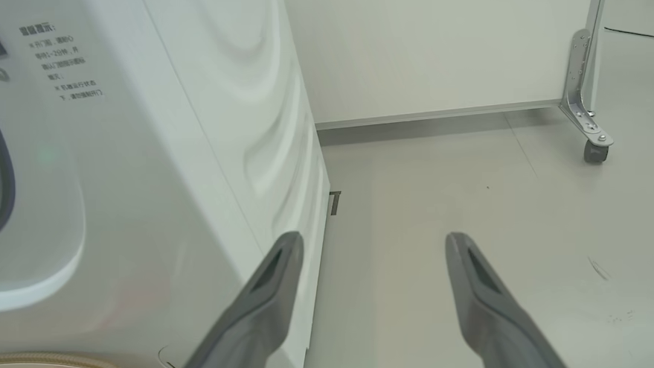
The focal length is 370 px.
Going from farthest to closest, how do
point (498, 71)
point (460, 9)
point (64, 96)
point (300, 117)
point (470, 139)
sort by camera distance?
point (470, 139) → point (498, 71) → point (460, 9) → point (300, 117) → point (64, 96)

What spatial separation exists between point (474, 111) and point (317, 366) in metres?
0.625

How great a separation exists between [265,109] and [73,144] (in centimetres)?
20.4

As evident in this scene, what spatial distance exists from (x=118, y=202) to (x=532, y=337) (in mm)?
275

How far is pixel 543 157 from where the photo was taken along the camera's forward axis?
713 millimetres

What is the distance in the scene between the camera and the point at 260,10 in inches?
16.95

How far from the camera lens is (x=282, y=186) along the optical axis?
0.441 metres

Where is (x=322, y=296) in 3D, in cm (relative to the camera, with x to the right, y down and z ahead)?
(-0.5, 17.2, 55.4)

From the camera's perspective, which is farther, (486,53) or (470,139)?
(470,139)

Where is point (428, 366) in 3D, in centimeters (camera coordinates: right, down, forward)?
(12.7, 22.8, 43.4)

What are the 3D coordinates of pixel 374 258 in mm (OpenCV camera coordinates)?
(81, 123, 596)

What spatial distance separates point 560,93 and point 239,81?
0.712 m

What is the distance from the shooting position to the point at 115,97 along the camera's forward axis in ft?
0.718

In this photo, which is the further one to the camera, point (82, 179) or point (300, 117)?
point (300, 117)

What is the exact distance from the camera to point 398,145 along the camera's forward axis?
851 millimetres

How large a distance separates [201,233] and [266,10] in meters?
0.298

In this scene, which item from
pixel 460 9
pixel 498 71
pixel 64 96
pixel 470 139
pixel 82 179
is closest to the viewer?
pixel 64 96

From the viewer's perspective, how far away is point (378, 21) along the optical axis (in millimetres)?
701

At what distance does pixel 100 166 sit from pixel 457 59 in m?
0.677

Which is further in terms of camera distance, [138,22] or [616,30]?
[616,30]

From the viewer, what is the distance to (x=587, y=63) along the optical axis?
2.300 ft

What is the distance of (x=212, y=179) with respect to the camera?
286mm

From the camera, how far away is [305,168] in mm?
569
